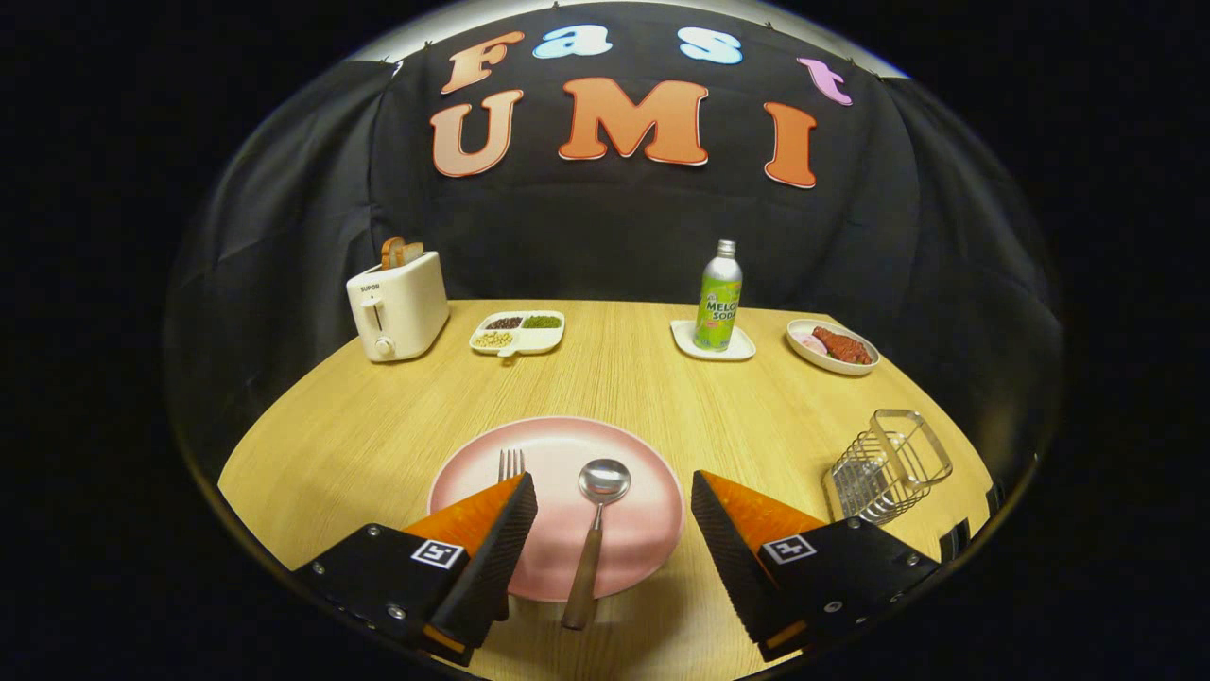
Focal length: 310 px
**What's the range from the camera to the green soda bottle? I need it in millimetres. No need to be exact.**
around 418 millimetres

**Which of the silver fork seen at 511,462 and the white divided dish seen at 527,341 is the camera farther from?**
the white divided dish

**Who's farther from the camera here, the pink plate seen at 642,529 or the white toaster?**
the white toaster

